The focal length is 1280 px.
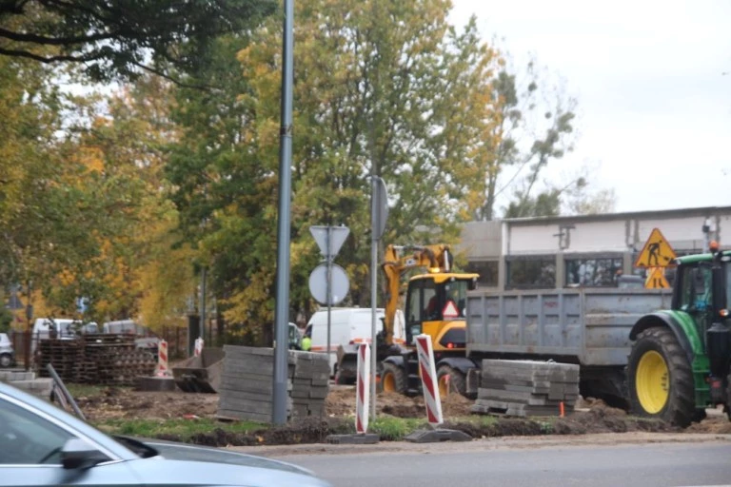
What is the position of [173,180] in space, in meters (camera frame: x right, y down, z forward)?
(-6.58, -2.17, 43.97)

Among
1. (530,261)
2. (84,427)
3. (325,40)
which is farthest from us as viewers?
(530,261)

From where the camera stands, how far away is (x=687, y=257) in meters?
17.2

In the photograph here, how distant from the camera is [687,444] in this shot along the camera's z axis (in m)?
14.9

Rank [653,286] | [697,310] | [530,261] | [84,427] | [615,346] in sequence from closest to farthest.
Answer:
1. [84,427]
2. [697,310]
3. [615,346]
4. [653,286]
5. [530,261]

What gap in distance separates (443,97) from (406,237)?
15.1 feet

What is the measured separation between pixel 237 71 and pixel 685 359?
7.78m

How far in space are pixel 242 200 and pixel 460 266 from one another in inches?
300

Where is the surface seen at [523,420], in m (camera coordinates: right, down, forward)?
(2.07, 2.33, 16.83)

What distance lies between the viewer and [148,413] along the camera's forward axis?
20.9 m

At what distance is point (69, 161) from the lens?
93.2 feet

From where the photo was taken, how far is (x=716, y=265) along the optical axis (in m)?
16.4

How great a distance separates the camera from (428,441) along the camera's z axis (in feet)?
50.7

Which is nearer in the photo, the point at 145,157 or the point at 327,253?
the point at 327,253

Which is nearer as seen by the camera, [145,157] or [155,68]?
[155,68]

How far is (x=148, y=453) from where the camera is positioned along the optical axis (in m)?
5.92

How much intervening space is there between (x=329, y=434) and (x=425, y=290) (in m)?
11.3

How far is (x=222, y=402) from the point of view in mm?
17469

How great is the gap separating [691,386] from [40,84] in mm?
14916

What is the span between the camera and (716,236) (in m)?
38.2

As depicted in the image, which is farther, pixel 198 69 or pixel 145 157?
pixel 145 157

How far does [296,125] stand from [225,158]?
12.8 feet

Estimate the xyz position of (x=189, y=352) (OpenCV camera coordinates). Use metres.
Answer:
(-7.68, 4.76, 56.03)
